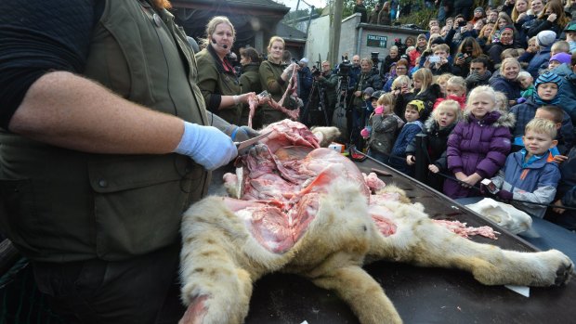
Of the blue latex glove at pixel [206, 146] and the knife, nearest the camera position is the blue latex glove.
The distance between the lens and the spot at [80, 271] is 1.1 m.
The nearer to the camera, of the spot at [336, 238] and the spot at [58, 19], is the spot at [58, 19].
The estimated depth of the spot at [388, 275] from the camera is 1.5 m.
